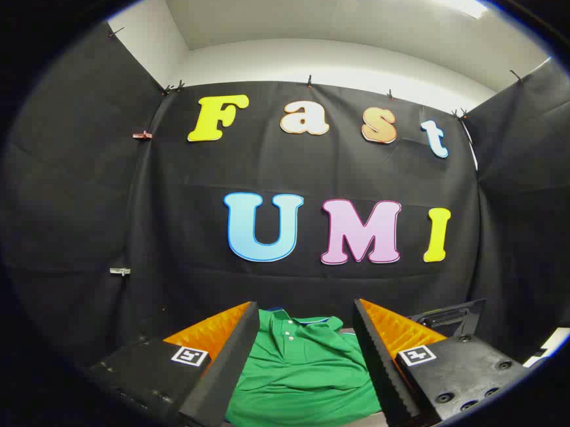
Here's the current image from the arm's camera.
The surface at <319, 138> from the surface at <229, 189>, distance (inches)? 21.5 inches
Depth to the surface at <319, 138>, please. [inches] 41.0 inches
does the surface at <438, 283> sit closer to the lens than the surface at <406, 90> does yes
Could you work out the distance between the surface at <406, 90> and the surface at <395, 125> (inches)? 18.4 inches
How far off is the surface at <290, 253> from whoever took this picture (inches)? 38.2 inches
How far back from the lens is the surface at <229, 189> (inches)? 39.6 inches
